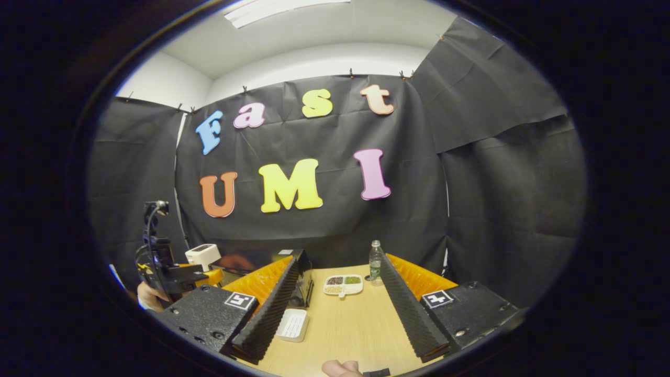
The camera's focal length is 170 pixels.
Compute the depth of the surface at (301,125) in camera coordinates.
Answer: Maybe 910 millimetres.
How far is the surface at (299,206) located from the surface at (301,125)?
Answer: Approximately 532 millimetres.
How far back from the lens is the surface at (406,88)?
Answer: I'd say 880 millimetres.
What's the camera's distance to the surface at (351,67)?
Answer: About 928 millimetres.
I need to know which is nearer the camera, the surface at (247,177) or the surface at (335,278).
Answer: The surface at (335,278), I think.
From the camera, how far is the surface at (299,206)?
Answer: Close to 897 millimetres.
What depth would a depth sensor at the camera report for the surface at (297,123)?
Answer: Depth: 910 millimetres.
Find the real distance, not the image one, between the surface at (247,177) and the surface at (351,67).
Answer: The distance is about 1144 millimetres.
